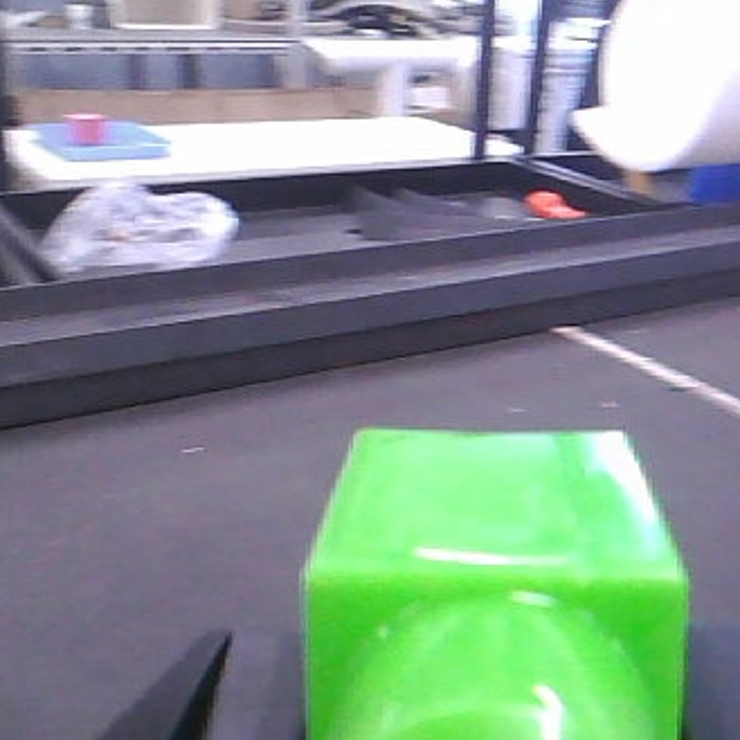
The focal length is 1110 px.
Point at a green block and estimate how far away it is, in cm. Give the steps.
Location: (495, 536)
Edge pixels: (307, 701), (684, 701)
Size in pixels = 684 - 307 = 377 px
Real size ≈ 3.4 cm
Depth = focal length × real size / size in pixels = 1110 × 3.4 / 377 = 10.0 cm
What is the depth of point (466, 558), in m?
0.104
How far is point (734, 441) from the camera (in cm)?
101.3
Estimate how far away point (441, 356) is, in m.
1.192
